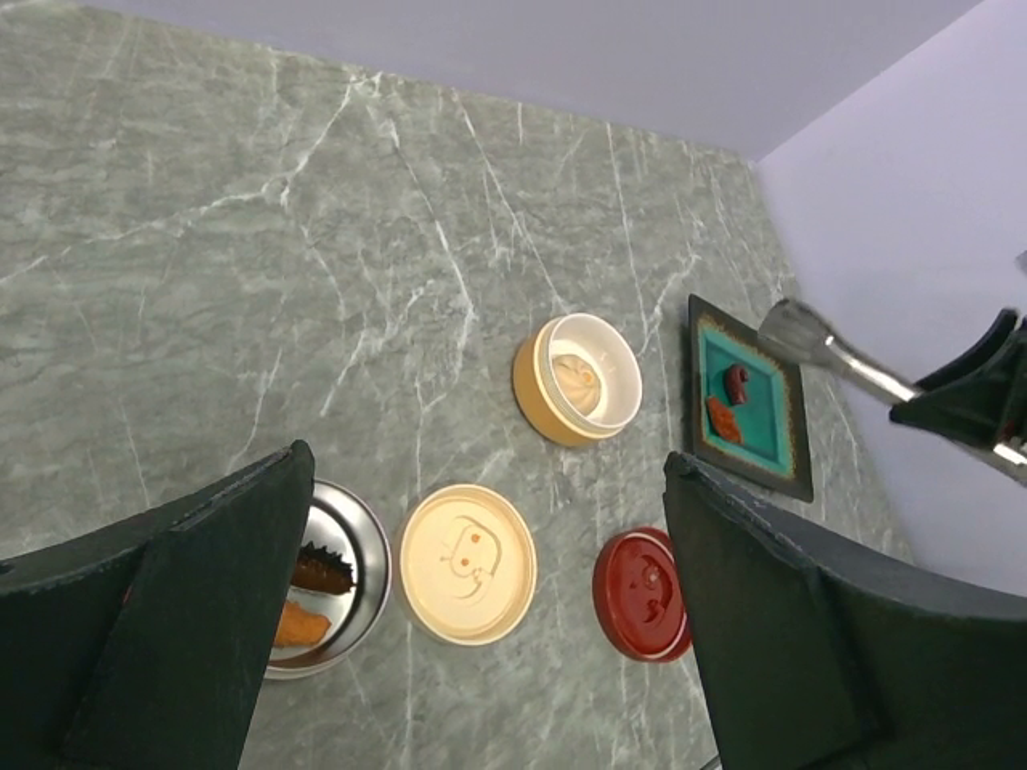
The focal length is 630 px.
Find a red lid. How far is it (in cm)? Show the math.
Location: (636, 592)
Edge pixels: (623, 533), (652, 661)
Size in pixels = √((652 − 623)² + (661 − 533)²) = 131 px
Actual size ≈ 11.0 cm
Distance = focal length × actual size / size in pixels = 630 × 11.0 / 131 = 52.9 cm
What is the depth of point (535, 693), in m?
0.479
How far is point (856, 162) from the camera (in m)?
0.937
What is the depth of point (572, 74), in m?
0.714
